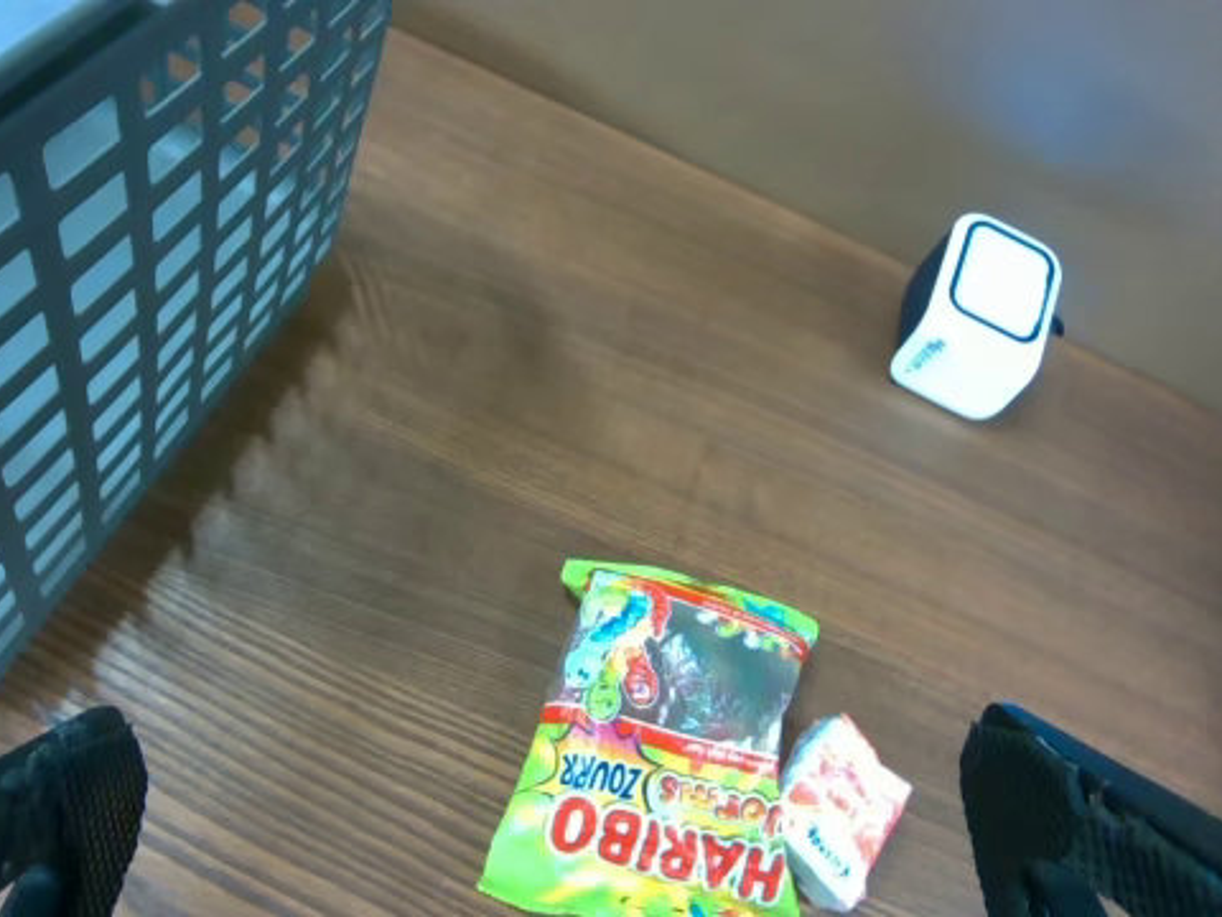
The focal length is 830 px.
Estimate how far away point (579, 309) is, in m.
0.558
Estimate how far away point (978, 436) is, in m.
0.604
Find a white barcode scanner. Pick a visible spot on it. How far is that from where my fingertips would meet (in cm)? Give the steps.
Where the fingertips would meet: pixel (549, 752), depth ~ 9.5 cm
White barcode scanner: pixel (981, 294), depth ~ 57.9 cm
Ahead = object depth - fingertip depth = 57.9 - 9.5 = 48.4 cm
Right of the fingertips ~ 29.9 cm
Down from the fingertips ~ -15.0 cm
Distance = sqrt(ahead**2 + right**2 + down**2) = sqrt(48.4**2 + 29.9**2 + (-15.0)**2) = 58.8 cm
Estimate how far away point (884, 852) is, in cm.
40.8
